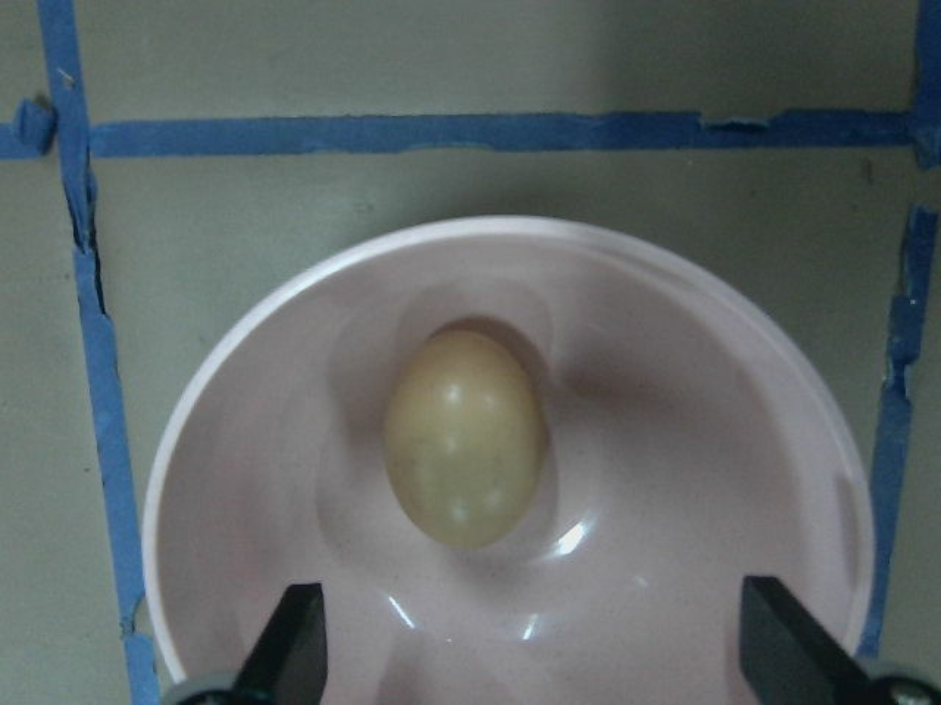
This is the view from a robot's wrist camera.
Operator: Depth of the egg at (465, 439) from the viewer?
(A) 6.6 inches (B) 3.1 inches
Robot: A
Operator: Do you know how wide the egg at (465, 439) is?
(A) 1.7 inches (B) 0.4 inches (C) 3.6 inches (D) 0.8 inches
Robot: A
Operator: Range to the bowl at (703, 469)?
(A) 4.0 inches (B) 7.0 inches
Robot: B
Operator: Quick check: how far is the bowl at (703, 469) from the egg at (465, 439)?
(A) 1.2 inches (B) 0.8 inches (C) 2.5 inches (D) 1.7 inches
Robot: C
